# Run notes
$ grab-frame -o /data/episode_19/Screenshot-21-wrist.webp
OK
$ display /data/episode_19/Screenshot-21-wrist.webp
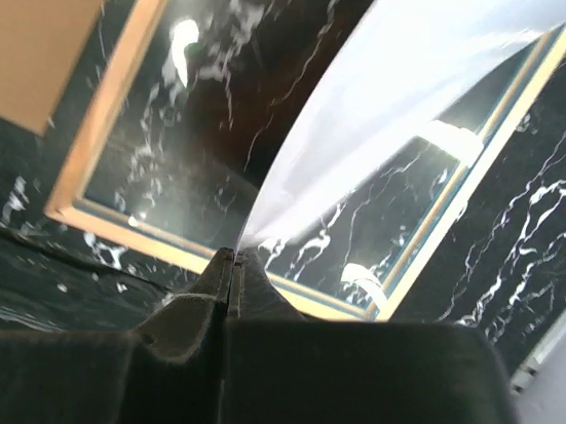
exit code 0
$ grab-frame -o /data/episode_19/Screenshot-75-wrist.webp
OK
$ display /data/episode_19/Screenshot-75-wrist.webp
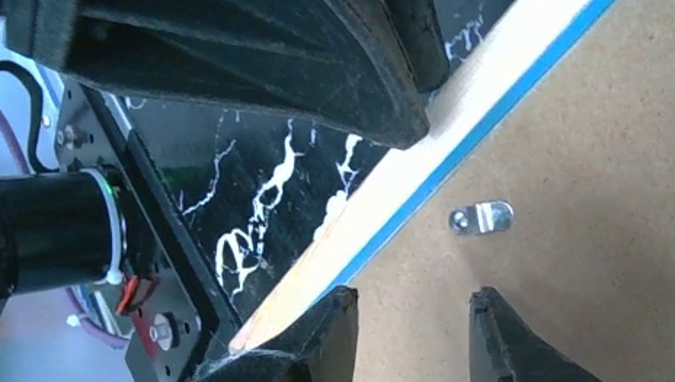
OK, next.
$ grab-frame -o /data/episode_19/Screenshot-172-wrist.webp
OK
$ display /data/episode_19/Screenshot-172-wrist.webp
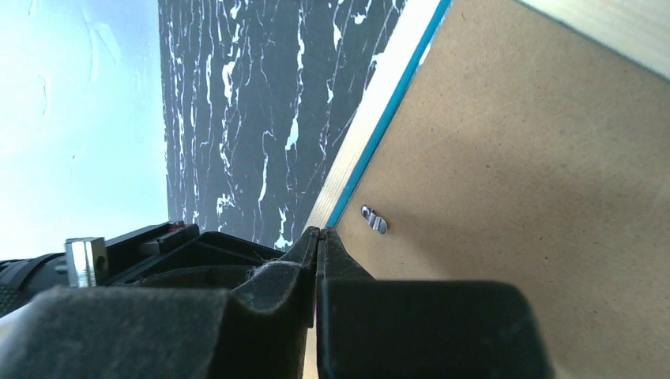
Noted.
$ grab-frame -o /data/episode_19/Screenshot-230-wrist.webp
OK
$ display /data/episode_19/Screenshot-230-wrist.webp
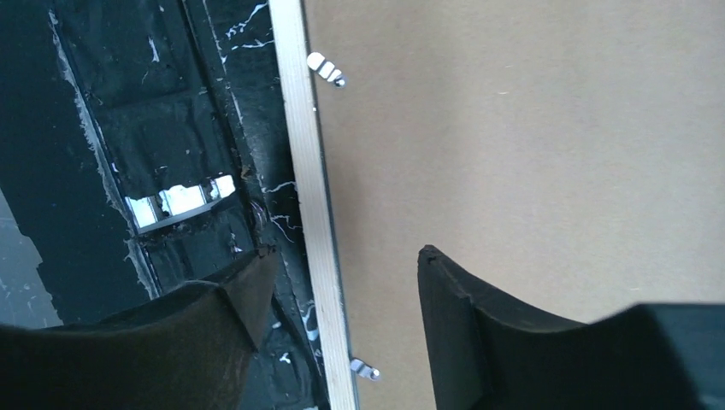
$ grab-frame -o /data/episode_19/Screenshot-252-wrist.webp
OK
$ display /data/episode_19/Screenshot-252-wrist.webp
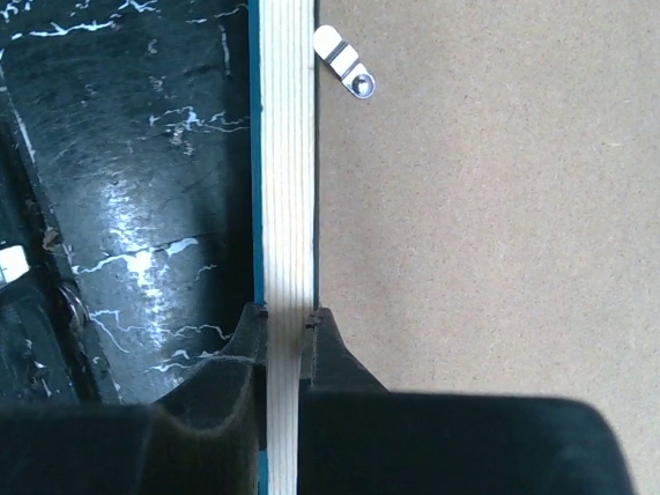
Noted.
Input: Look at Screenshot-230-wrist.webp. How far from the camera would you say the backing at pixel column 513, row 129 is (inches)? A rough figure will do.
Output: 9 inches or so.
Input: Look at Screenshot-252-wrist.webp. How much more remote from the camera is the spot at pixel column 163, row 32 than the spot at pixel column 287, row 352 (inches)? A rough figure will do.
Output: The gap is 2 inches.
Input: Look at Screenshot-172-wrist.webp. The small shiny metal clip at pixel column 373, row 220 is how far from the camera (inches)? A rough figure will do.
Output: Looks like 7 inches.
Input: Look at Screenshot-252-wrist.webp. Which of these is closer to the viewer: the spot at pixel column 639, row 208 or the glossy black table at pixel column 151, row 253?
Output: Going with the glossy black table at pixel column 151, row 253.
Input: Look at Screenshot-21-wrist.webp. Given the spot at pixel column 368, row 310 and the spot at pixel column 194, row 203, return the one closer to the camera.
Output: The spot at pixel column 194, row 203 sits closer.
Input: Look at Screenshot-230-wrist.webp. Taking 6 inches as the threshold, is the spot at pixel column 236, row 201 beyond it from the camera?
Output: yes
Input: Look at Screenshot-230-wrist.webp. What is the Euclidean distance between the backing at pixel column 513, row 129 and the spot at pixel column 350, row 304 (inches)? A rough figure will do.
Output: Roughly 6 inches.
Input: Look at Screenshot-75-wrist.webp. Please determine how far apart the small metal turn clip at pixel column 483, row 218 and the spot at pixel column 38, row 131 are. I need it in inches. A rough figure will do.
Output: It comes to 15 inches.
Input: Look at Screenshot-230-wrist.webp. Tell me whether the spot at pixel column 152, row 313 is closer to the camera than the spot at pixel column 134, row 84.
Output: yes
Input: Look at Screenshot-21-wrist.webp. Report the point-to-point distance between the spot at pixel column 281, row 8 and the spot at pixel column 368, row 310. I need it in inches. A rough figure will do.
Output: 12 inches
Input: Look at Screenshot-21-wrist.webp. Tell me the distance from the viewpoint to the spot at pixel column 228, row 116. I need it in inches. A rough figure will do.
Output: The spot at pixel column 228, row 116 sits about 14 inches away.
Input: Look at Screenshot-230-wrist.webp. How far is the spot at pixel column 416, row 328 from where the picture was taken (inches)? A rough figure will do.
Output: The camera is 9 inches from the spot at pixel column 416, row 328.
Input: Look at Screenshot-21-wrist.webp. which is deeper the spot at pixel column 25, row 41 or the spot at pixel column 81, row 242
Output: The spot at pixel column 81, row 242 is more distant.
